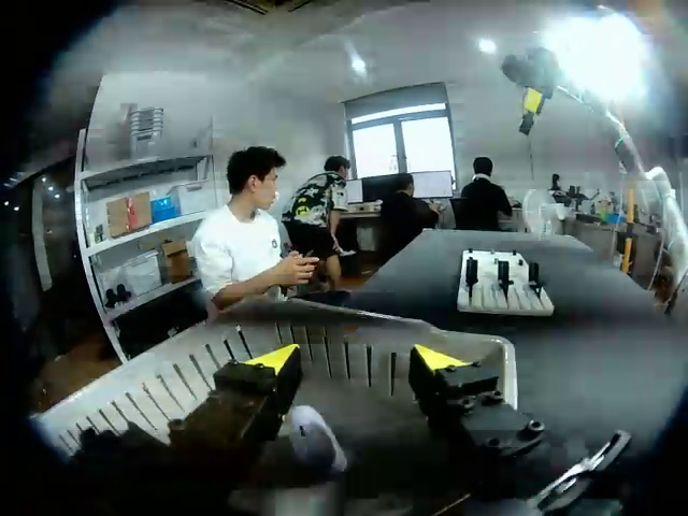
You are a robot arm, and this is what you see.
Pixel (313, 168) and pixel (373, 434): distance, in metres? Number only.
3.4
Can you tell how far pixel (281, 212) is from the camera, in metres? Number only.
2.7
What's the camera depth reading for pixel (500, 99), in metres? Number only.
1.9
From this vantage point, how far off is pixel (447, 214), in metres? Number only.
2.5
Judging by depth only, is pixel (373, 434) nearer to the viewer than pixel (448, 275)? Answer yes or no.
yes
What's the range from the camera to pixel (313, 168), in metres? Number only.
3.1
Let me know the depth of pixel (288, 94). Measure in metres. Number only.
2.4
